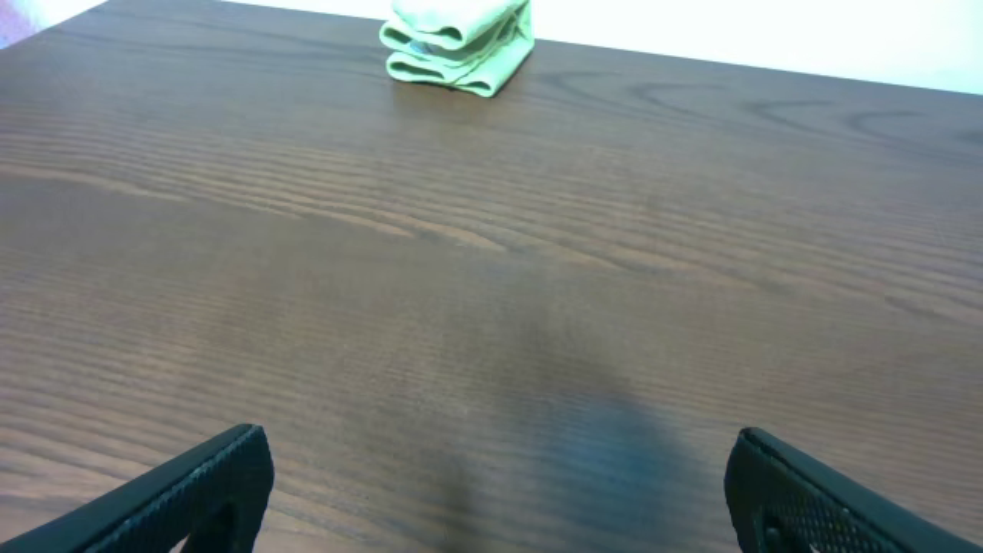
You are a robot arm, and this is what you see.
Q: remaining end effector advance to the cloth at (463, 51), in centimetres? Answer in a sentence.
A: Measured along the approach axis, the fingertips are short of the cloth at (463, 51) by 42.2 cm.
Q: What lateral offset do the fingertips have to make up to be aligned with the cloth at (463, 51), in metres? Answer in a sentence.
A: Relative to the jaws, the side-to-side position of the cloth at (463, 51) is 0.030 m to the left.
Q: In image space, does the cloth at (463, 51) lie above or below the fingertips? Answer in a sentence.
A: The cloth at (463, 51) appears above the fingertips in the shot.
